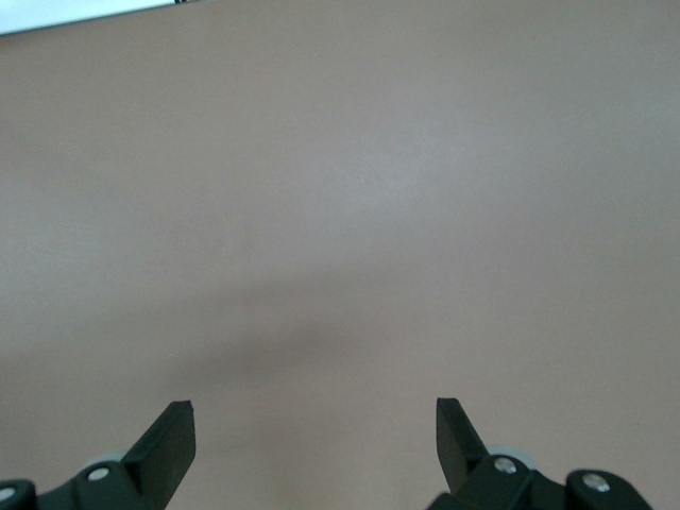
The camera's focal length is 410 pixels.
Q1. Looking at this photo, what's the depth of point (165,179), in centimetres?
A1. 61.3

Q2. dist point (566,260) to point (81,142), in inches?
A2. 29.6

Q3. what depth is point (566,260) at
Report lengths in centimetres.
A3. 61.9

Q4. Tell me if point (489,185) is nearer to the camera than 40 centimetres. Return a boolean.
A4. False

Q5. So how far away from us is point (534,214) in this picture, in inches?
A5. 24.1

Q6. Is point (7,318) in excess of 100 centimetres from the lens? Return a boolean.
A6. False

